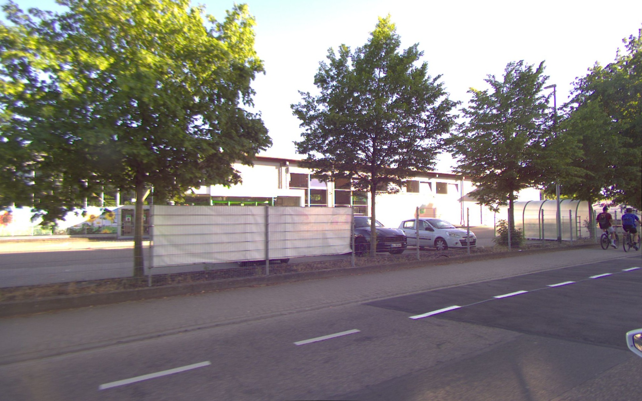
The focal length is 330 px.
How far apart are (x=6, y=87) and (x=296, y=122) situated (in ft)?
20.1

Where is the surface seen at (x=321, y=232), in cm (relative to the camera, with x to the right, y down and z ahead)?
(-4, 76, 872)

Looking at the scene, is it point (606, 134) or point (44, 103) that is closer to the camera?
point (44, 103)

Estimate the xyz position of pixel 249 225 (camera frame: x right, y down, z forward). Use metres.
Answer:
(-1.73, 0.51, 7.75)

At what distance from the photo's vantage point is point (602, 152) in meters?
16.6

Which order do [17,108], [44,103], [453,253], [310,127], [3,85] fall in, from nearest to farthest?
[3,85] → [44,103] → [17,108] → [310,127] → [453,253]

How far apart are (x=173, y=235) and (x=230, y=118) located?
106 inches

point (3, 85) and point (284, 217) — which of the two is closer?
point (3, 85)

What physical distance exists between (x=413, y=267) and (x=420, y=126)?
4.37m

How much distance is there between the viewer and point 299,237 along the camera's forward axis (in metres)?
8.40

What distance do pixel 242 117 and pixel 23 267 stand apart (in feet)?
29.2

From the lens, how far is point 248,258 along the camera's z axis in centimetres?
768

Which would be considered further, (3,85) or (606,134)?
(606,134)

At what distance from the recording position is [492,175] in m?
13.2

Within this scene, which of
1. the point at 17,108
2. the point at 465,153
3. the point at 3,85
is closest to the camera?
the point at 3,85

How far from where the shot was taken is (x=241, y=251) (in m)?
7.60

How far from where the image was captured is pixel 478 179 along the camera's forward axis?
14.2m

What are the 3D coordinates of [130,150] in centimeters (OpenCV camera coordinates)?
(-322, -84, 549)

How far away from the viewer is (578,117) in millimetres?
18209

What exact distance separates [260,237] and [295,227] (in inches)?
36.8

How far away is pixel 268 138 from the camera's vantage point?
8530 mm

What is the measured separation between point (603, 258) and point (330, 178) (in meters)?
9.51

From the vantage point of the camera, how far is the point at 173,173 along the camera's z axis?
7.76m
